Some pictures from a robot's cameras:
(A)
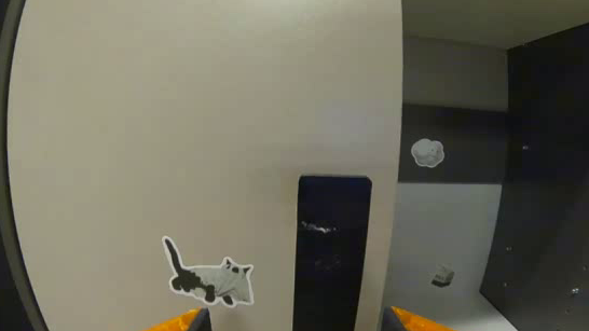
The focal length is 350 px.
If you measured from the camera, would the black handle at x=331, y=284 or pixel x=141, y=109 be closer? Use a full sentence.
Looking at the black handle at x=331, y=284 and pixel x=141, y=109, what sits nearer the lens is the black handle at x=331, y=284.
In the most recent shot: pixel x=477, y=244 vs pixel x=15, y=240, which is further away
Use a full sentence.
Looking at pixel x=477, y=244 and pixel x=15, y=240, the one further back is pixel x=477, y=244.
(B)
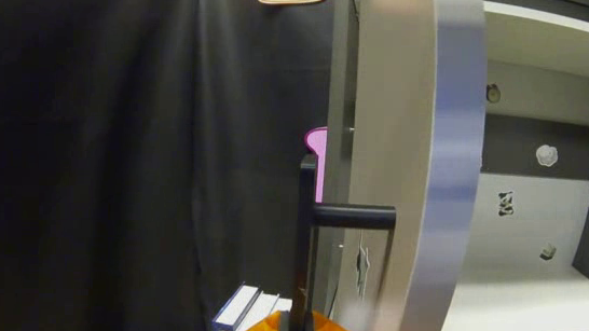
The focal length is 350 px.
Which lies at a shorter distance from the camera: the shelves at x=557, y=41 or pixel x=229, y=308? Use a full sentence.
Checking the shelves at x=557, y=41 against pixel x=229, y=308, the one with less depth is the shelves at x=557, y=41.
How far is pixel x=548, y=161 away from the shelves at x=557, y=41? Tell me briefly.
Straight-line distance, pixel x=548, y=161 to the shelves at x=557, y=41: 293 millimetres.
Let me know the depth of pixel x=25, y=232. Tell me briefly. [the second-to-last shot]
Along the camera's viewing axis, pixel x=25, y=232 is 184 millimetres out.
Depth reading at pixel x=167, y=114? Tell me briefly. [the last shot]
The camera sees pixel x=167, y=114 at a depth of 704 millimetres.
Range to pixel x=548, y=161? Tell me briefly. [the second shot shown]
Measured from the camera, pixel x=548, y=161 is 519 millimetres away.
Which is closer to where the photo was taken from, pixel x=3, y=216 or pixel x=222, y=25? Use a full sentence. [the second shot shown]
Comparing pixel x=3, y=216 with pixel x=222, y=25, the nearer to the camera is pixel x=3, y=216.
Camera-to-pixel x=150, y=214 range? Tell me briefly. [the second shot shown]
Pixel x=150, y=214 appears at a camera distance of 678 millimetres.
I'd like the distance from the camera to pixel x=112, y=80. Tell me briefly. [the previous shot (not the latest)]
The camera sees pixel x=112, y=80 at a depth of 167 millimetres.
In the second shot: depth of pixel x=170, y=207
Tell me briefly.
Looking through the camera, pixel x=170, y=207 is about 739 millimetres away.
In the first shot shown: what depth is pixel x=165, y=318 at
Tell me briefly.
The depth at pixel x=165, y=318 is 188 millimetres.
